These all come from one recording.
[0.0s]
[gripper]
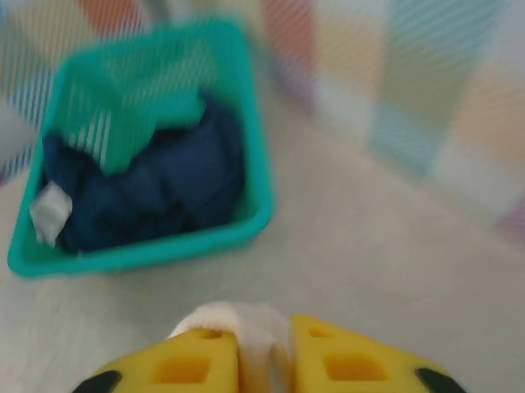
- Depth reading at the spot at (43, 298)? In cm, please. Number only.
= 42.0
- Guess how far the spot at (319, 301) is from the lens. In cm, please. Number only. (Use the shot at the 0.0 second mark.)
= 36.9
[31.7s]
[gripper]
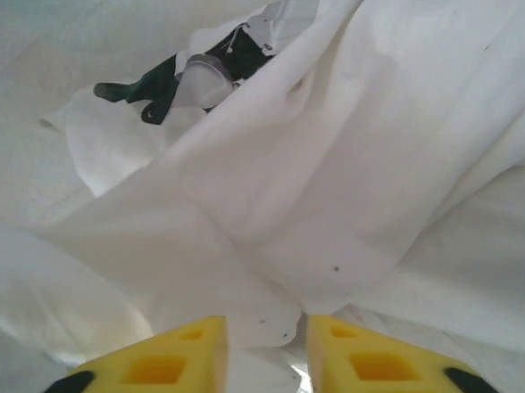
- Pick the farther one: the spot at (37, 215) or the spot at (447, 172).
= spot at (37, 215)
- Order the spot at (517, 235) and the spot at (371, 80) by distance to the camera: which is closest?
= spot at (517, 235)
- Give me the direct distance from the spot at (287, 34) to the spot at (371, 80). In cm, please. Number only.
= 6.7
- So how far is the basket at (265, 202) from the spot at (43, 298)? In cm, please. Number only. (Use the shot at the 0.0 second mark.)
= 31.1
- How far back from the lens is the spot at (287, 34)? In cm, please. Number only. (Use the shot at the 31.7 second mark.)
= 22.6
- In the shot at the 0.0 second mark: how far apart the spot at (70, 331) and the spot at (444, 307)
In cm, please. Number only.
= 40.5
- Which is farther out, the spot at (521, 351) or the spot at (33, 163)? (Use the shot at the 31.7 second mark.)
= spot at (33, 163)
